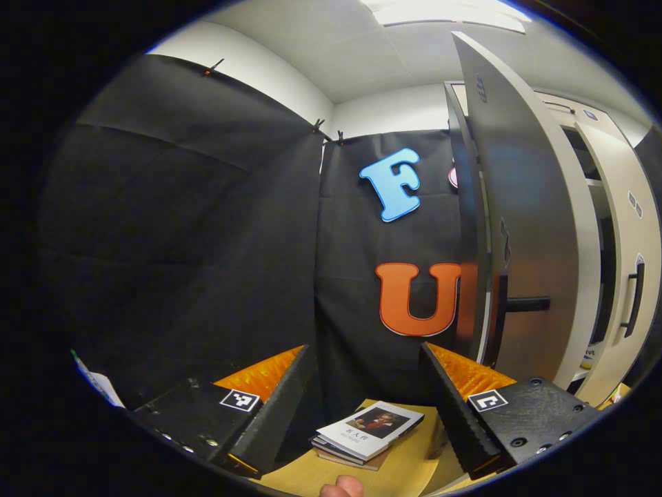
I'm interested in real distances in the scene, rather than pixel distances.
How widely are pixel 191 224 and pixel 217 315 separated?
0.997 feet

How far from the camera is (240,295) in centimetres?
65.2

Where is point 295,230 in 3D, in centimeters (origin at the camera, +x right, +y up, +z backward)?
(-14.5, 8.3, -87.9)

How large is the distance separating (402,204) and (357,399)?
3.445 feet

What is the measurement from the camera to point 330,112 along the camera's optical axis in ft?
6.024

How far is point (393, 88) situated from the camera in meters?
1.569

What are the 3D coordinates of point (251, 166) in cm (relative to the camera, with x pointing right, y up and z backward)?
(-29.2, 32.3, -69.3)

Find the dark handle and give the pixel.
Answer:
[525,303]

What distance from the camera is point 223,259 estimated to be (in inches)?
24.38

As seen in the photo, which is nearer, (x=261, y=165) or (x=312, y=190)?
(x=261, y=165)

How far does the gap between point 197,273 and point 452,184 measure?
102.0cm

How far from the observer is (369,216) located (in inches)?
37.13

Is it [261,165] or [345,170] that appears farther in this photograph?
[345,170]

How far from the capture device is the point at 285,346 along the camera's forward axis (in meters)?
0.767

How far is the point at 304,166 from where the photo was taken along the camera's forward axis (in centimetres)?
92.7

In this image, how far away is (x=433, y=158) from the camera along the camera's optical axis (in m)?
0.867

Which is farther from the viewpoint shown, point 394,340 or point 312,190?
point 312,190

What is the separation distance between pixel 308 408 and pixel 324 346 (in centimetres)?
37.5
